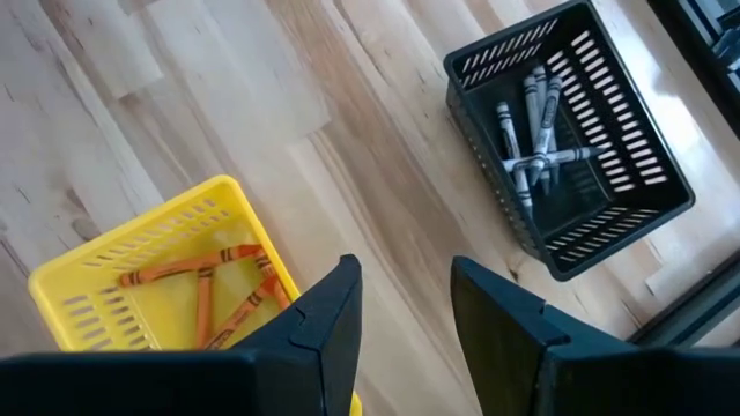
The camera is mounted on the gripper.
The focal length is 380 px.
Right or left: which way to slide the gripper toward the black tray at column 624, row 191? Answer in a sentence. Answer: To grasp the black tray at column 624, row 191, the jaws have to slide right.
how far till the fingertips are even with the black tray at column 624, row 191
Answer in a sentence. Answer: Along where the gripper points, the separation between its tips and the black tray at column 624, row 191 is 16.7 cm.
How far am I from the yellow tray at column 72, row 281, measured at the fingertips? Answer in a sentence. Answer: The gap between the jaw tips and the yellow tray at column 72, row 281 is about 19.7 cm.
